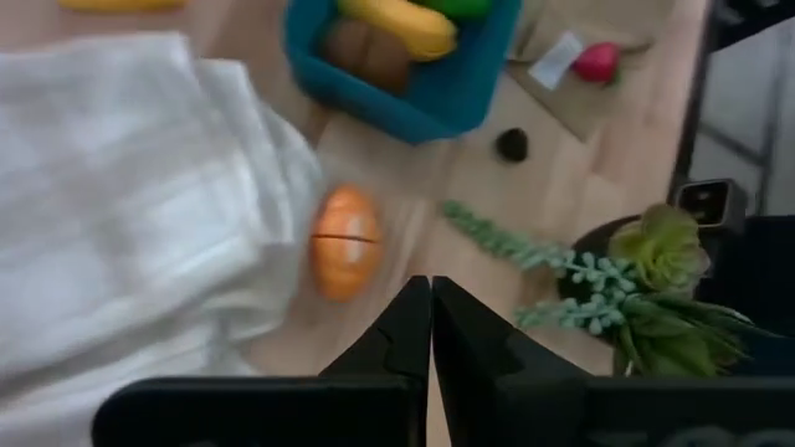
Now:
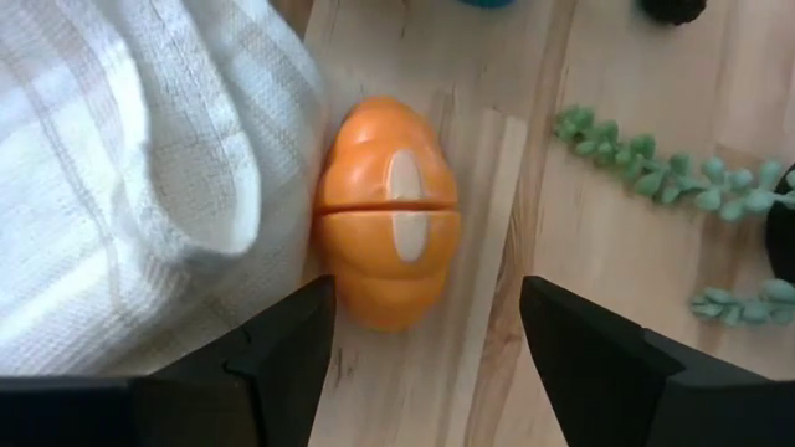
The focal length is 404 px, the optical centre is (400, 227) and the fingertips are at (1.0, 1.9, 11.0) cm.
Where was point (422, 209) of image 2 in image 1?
[362, 241]
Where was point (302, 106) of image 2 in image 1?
[313, 188]
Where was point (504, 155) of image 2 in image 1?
[412, 221]
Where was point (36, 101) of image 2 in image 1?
[206, 176]
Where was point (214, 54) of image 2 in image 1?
[280, 161]
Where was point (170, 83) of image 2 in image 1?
[263, 174]
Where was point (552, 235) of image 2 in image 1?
[433, 265]
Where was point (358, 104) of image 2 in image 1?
[337, 188]
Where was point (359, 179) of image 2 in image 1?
[334, 223]
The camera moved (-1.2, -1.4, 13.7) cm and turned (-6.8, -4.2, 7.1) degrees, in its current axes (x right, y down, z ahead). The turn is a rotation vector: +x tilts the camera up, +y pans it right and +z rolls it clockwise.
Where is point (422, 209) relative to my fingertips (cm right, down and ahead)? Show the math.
In image 1: (362, 241)
Lens distortion: small
Corrected for the turn = (362, 241) rotated by (6.8, 4.2, -7.1) degrees = (391, 196)
Shift in x = 391 - 422 = -31 px
Pixels from centre = 391 - 400 = -9 px
Depth = (focal length * move right - pixels from centre * move ahead) / shift = (404 * (-1.2) - (-9) * 13.7) / (-31) = (-484.8 - (-123.3)) / (-31) = -361.5 / (-31) = 11.7 cm
Right of the camera = (x - centre x) * depth / focal length = (422 - 400) * 11.7 / 404 = 0.6 cm
Down from the camera = (y - centre y) * depth / focal length = (209 - 227) * 11.7 / 404 = -0.5 cm
From the fingertips = (right, down, depth) - fingertips = (0.6, -0.5, 11.7) - (1.0, 1.9, 11.0) = (-0.4, -2.4, 0.7) cm
Would closing now pinch that exact spot? no
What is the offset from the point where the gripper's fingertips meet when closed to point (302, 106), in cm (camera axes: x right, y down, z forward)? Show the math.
In image 1: (313, 188)
Lens distortion: small
Corrected for the turn = (313, 188) rotated by (6.8, 4.2, -7.1) degrees = (335, 149)
Shift in y = 149 - 106 = 43 px
Pixels from centre = 149 - 227 = -78 px
Depth = (focal length * move down - pixels from centre * move ahead) / shift = (404 * (-1.4) - (-78) * 13.7) / 43 = (-565.6 - (-1068.6)) / 43 = 503 / 43 = 11.7 cm
Right of the camera = (x - centre x) * depth / focal length = (302 - 400) * 11.7 / 404 = -2.8 cm
Down from the camera = (y - centre y) * depth / focal length = (106 - 227) * 11.7 / 404 = -3.5 cm
From the fingertips = (right, down, depth) - fingertips = (-2.8, -3.5, 11.7) - (1.0, 1.9, 11.0) = (-3.8, -5.4, 0.7) cm
Would closing now pinch that exact spot? no
